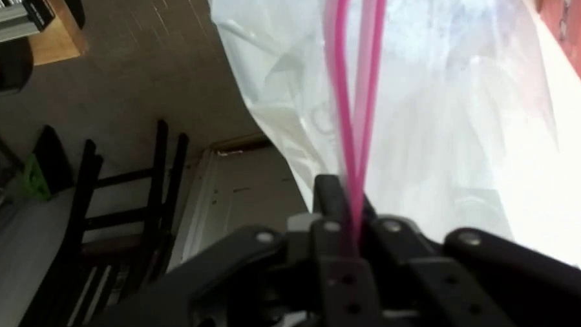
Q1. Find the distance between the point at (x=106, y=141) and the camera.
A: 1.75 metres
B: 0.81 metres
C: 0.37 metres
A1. A

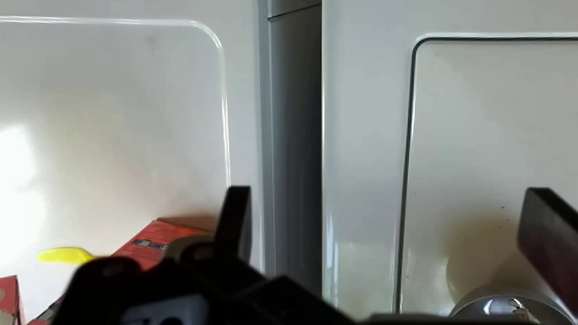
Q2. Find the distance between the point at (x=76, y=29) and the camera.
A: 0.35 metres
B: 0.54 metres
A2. B

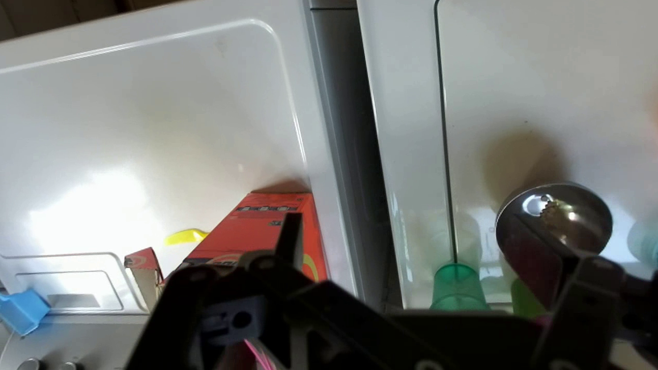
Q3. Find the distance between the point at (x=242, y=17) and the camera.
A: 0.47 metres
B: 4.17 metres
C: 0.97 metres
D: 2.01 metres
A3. A

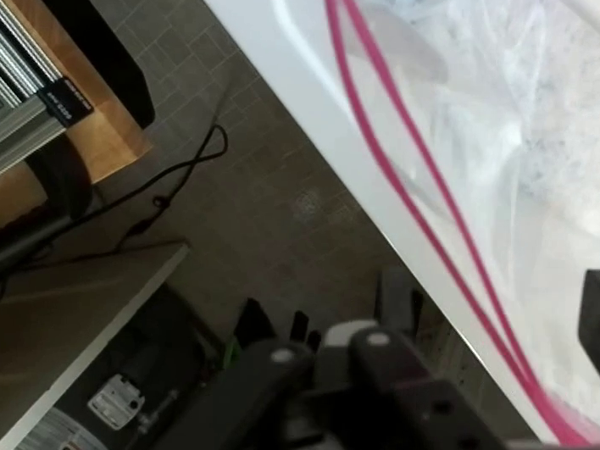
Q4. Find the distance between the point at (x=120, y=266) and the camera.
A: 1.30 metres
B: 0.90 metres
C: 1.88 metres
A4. C

